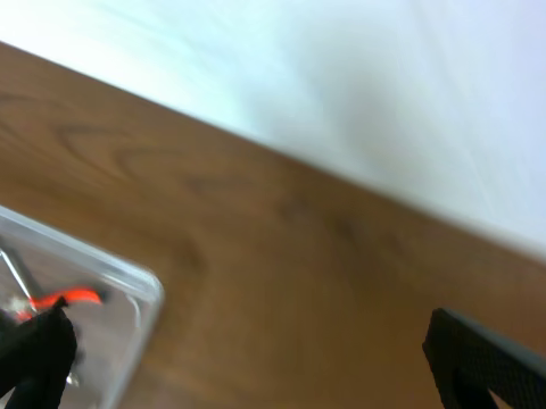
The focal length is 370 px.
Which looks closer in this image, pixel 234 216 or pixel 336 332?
pixel 336 332

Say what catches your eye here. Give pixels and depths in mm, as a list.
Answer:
- container (118, 273): 446 mm

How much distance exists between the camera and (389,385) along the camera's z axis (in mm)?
471

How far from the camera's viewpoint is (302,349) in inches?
18.23

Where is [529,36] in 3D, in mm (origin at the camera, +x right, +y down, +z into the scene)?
(214, -141, 322)

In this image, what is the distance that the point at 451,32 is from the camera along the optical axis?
0.336 m

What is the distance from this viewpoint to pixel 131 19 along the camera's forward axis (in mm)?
420

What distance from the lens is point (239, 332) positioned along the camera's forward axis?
0.454m

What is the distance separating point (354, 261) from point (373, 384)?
0.156 meters

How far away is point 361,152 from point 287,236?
0.156m

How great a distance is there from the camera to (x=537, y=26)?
314 millimetres

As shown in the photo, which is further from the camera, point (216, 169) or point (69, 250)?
point (216, 169)

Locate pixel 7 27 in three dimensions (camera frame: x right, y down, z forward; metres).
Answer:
(-0.383, -0.255, 0.500)

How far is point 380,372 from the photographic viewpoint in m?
0.474

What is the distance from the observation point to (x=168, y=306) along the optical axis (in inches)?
17.57

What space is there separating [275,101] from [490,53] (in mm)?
235

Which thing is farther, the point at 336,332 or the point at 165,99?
the point at 165,99

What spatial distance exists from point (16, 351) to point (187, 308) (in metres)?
0.398
